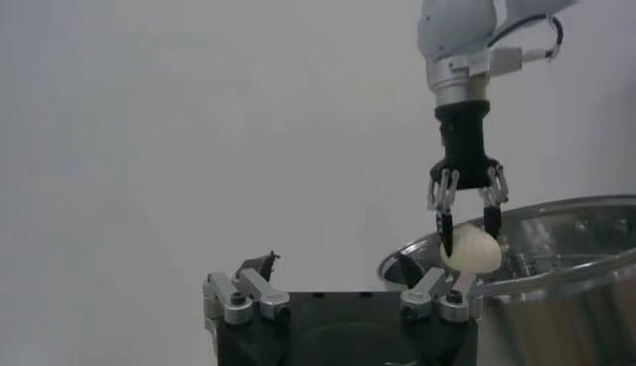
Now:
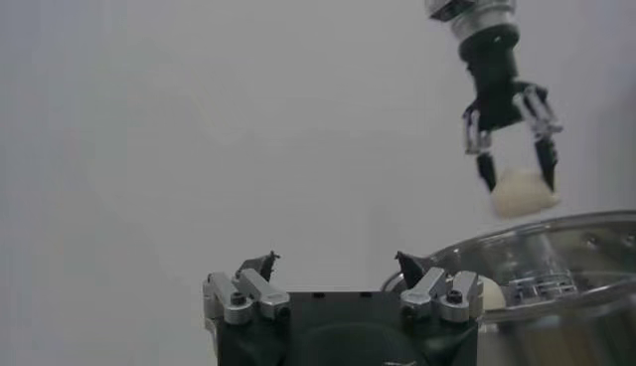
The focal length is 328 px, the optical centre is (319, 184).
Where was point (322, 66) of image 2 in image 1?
[325, 46]
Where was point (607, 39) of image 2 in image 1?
[616, 24]
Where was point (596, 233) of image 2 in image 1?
[589, 217]
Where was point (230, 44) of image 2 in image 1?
[233, 22]
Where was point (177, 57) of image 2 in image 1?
[180, 34]
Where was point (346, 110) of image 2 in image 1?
[348, 92]
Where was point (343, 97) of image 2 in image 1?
[346, 79]
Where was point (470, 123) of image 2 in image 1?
moved
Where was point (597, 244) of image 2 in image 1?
[590, 227]
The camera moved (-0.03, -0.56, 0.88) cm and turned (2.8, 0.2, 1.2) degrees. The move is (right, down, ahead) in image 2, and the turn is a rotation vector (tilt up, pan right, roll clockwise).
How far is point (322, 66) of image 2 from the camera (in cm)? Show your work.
In image 1: (325, 46)
Lens distortion: small
Corrected for the turn = (325, 46) rotated by (-2.8, -0.2, -1.2) degrees = (321, 64)
Disparity in y = 64 - 66 = -2 px, too small to triangulate
Depth by eye ≈ 69.8 cm
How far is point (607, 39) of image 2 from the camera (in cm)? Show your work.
In image 1: (616, 24)
Lens distortion: small
Corrected for the turn = (616, 24) rotated by (-2.8, -0.2, -1.2) degrees = (604, 38)
Disparity in x = 604 - 607 = -3 px, too small to triangulate
Depth by eye ≈ 87.6 cm
